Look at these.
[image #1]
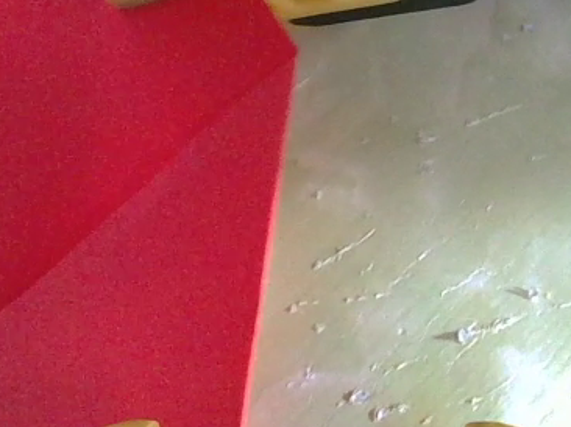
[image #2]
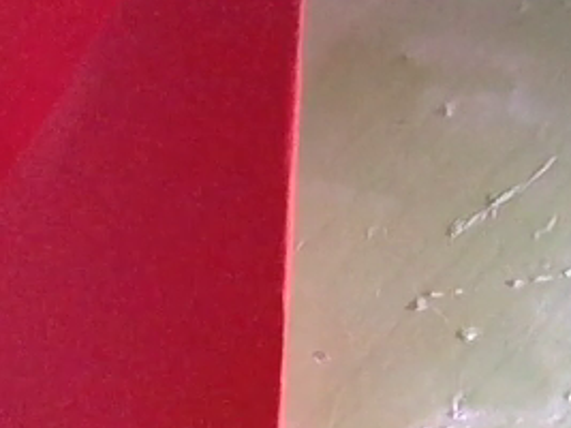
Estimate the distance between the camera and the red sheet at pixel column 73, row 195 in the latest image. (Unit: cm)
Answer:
11cm
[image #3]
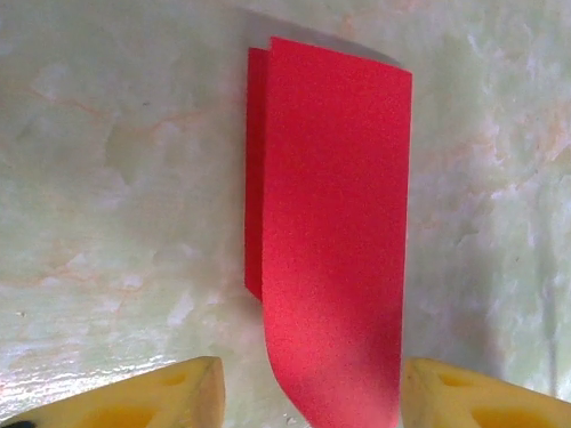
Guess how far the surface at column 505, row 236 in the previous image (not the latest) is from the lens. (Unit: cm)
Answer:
11cm
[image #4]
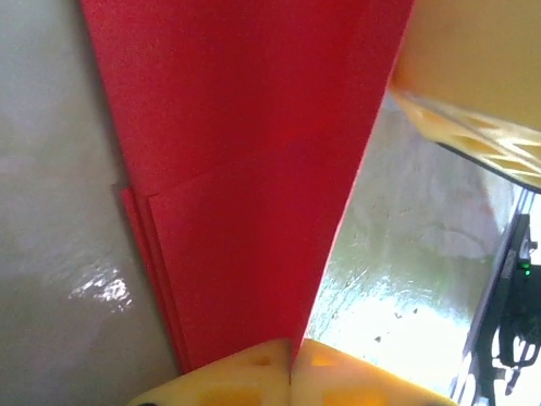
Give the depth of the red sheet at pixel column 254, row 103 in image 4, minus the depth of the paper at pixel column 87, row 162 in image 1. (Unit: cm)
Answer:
-4cm
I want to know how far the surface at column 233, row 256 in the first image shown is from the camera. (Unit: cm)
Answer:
13cm
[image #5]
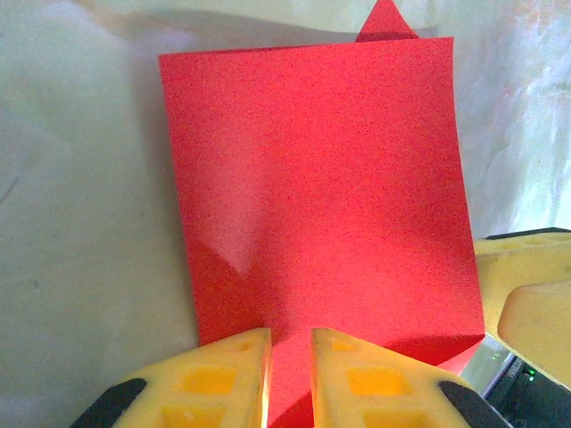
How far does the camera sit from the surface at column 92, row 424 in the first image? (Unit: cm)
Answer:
13cm
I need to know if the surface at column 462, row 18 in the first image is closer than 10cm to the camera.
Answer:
no
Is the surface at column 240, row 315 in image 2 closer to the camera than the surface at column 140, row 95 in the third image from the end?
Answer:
yes
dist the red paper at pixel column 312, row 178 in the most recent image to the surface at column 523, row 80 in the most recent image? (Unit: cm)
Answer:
15cm
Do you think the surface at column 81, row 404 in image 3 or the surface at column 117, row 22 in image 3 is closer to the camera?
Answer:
the surface at column 81, row 404 in image 3
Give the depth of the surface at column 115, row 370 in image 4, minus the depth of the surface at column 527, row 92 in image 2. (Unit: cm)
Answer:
-4cm
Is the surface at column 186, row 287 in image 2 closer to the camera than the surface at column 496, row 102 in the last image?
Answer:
yes
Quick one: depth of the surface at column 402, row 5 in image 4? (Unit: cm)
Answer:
6cm
